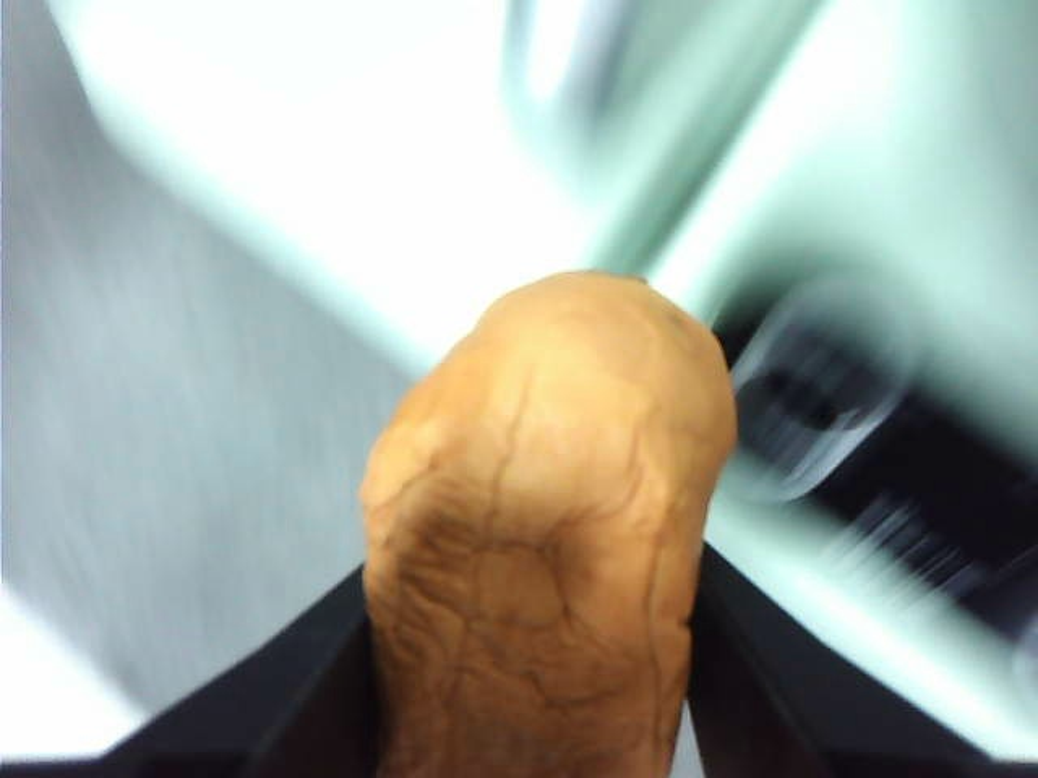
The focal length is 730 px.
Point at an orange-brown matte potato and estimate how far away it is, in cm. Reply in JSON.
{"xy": [539, 482], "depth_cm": 8.1}
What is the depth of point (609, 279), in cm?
9.6
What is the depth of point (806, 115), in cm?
17.5
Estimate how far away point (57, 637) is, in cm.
31.3
